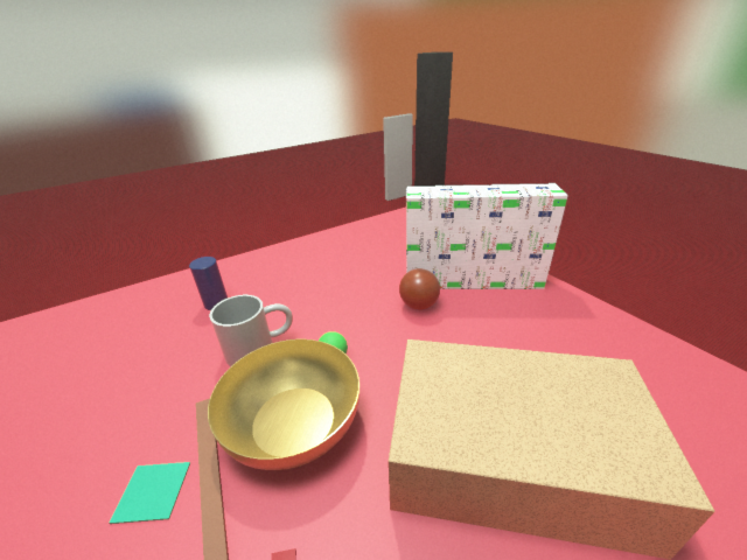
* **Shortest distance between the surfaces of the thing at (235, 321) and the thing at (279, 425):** 33 millimeters
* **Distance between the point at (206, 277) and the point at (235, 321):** 107 millimeters
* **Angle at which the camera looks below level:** 33 deg
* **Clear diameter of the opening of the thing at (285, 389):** 161 millimeters
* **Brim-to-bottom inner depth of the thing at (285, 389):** 53 millimeters
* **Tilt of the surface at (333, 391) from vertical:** 55 deg
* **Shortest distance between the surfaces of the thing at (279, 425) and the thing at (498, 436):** 46 millimeters
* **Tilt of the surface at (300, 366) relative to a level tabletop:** 48 deg
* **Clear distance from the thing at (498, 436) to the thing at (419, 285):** 142 millimeters
